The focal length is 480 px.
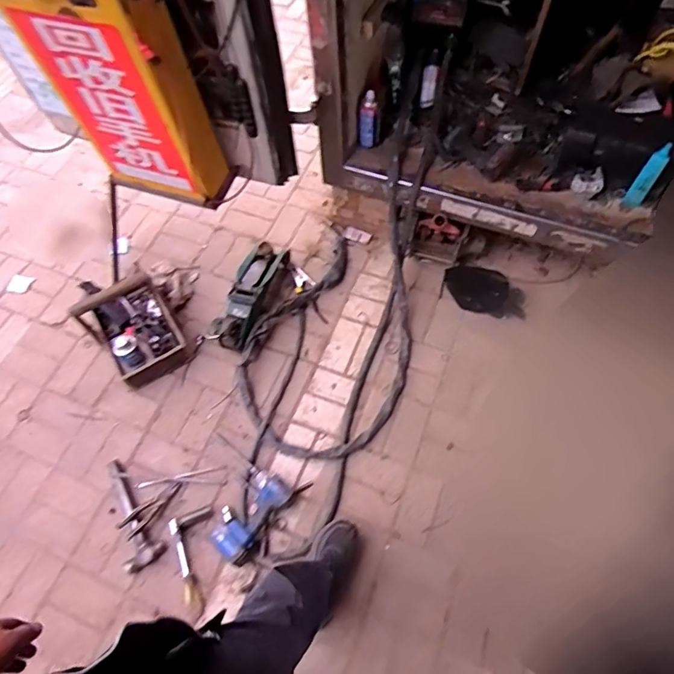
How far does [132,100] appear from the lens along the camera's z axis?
1.106 metres

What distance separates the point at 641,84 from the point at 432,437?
107.3 cm

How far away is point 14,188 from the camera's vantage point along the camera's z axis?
181.3 cm

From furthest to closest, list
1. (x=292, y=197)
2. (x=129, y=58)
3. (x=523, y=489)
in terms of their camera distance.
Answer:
(x=292, y=197) → (x=523, y=489) → (x=129, y=58)

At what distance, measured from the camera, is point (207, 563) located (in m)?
1.275

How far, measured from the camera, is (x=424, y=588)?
129.0 centimetres

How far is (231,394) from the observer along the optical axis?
4.871ft

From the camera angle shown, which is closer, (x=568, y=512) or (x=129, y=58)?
(x=129, y=58)

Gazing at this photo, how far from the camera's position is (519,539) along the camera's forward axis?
1.333 m

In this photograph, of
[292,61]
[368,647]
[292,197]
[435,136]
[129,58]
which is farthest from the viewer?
[292,61]

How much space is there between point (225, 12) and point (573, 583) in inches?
62.93

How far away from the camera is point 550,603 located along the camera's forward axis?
1.252 m

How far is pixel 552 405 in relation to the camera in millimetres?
1446

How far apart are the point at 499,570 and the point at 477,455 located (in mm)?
304

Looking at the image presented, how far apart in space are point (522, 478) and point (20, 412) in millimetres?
1498

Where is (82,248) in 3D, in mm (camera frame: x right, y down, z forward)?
(-924, -322, 1752)

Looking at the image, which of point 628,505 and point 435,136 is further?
point 435,136

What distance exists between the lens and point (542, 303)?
162.5 cm

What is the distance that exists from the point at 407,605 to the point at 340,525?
27.7cm

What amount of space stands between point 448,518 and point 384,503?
0.605 feet

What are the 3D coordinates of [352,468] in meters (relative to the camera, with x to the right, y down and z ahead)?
(0.046, 0.382, 1.406)

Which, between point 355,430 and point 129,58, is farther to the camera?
point 355,430

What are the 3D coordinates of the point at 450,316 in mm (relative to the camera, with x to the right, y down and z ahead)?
(376, -67, 1609)
